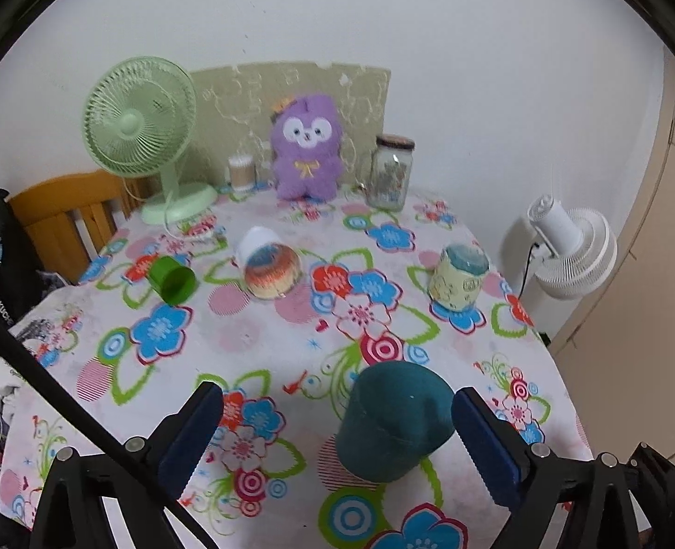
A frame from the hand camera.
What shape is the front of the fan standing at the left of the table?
The front of that fan is round.
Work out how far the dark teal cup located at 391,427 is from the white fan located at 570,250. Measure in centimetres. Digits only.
74.1
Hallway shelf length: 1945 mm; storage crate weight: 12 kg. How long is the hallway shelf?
The hallway shelf is 1945 mm long.
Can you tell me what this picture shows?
A black gripper reaches over a table with a colourful floral cloth, holding several cups, a jar, a purple plush toy and a fan, with another fan off to the right side.
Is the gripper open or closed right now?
The gripper is open, with its two fingers spread apart.
